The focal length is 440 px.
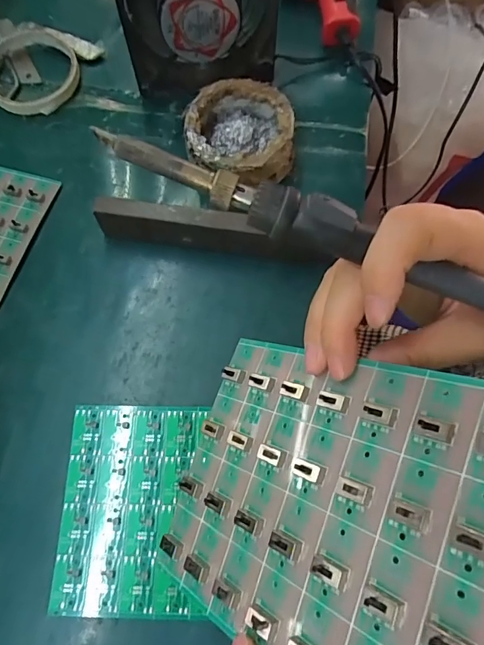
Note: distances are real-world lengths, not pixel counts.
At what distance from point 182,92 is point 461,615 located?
417mm

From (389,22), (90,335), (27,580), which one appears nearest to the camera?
(27,580)

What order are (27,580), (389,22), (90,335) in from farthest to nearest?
(389,22)
(90,335)
(27,580)

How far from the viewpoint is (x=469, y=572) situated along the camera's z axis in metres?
0.130

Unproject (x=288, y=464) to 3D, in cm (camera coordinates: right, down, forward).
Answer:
(2.0, 6.2, 18.7)

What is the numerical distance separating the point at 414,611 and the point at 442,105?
28.11 inches

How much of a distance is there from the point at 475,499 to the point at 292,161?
29.8cm

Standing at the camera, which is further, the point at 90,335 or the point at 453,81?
the point at 453,81

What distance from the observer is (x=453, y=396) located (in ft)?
0.513

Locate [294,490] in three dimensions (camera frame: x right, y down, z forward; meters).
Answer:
(0.022, 0.071, 0.181)

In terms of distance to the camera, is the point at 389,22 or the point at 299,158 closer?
the point at 299,158

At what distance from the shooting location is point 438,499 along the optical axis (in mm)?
144

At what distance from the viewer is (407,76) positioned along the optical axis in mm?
632

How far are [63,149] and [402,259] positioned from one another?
326 millimetres

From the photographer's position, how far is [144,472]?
28.1cm

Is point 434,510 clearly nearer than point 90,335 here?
Yes

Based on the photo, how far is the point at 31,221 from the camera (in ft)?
1.150

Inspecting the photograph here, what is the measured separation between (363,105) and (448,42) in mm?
335

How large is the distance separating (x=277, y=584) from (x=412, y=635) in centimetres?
5.4

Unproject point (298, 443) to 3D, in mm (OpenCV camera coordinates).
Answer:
(24, 53, 188)

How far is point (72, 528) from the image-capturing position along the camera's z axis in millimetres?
268

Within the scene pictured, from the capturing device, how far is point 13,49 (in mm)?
419

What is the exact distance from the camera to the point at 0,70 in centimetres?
40.9
